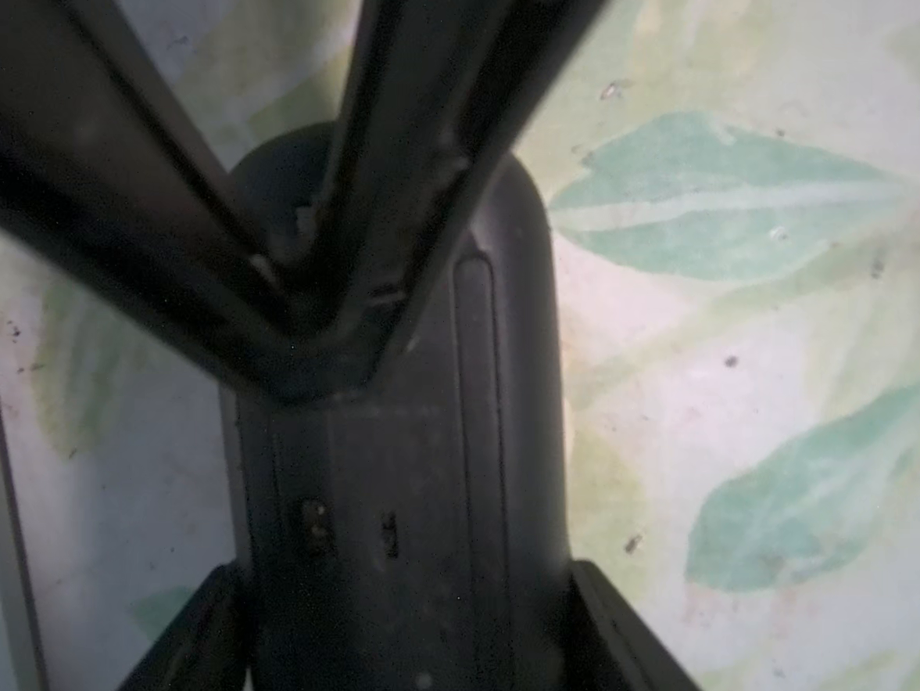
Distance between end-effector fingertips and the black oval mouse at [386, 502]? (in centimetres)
3.3 cm

